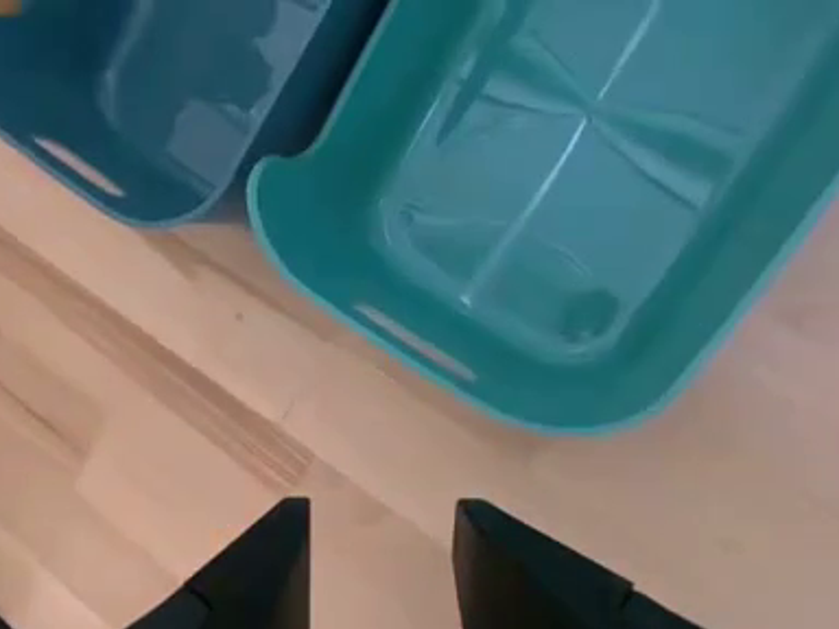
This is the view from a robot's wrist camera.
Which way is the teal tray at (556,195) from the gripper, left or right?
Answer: right
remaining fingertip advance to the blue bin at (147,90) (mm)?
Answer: 260 mm
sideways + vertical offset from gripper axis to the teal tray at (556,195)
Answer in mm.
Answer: 79 mm to the right, 34 mm up
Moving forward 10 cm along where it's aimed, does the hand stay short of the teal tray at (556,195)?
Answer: yes
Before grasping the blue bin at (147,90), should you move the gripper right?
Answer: no
